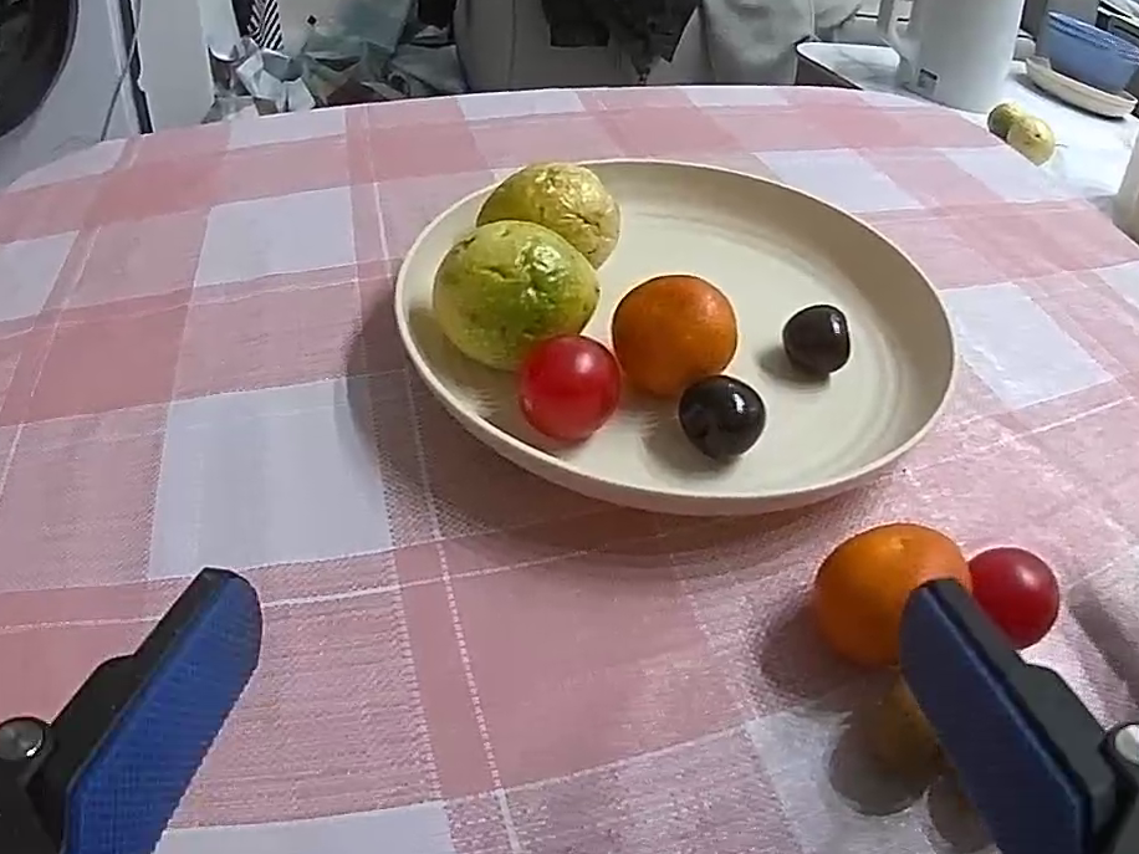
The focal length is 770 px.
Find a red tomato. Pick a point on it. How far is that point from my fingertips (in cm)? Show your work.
Where the fingertips would meet: at (575, 555), depth ≈ 13.1 cm
Red tomato: at (567, 381), depth ≈ 21.8 cm
Ahead = object depth - fingertip depth = 21.8 - 13.1 = 8.7 cm
Right of the fingertips ≈ -0.2 cm
Down from the fingertips ≈ -2.8 cm
Straight-line distance = √(ahead² + right² + down²) = √(8.7² + (-0.2)² + (-2.8)²) = 9.1 cm
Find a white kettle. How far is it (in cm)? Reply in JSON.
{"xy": [968, 10], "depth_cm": 74.9}
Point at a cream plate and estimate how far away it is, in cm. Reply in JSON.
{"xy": [774, 246], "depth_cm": 32.8}
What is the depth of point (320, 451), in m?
0.230
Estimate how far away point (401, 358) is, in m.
0.268
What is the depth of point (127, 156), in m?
0.402
